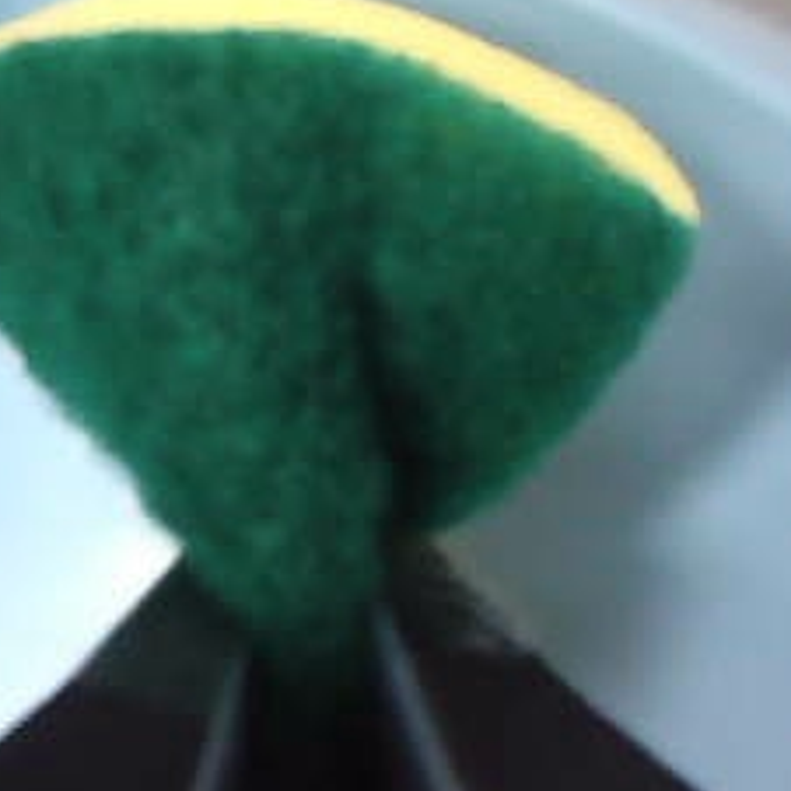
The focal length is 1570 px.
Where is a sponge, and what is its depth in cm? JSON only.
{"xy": [302, 278], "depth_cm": 13.8}
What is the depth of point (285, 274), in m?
0.138
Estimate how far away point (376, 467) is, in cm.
13.6
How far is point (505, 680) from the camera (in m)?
0.099
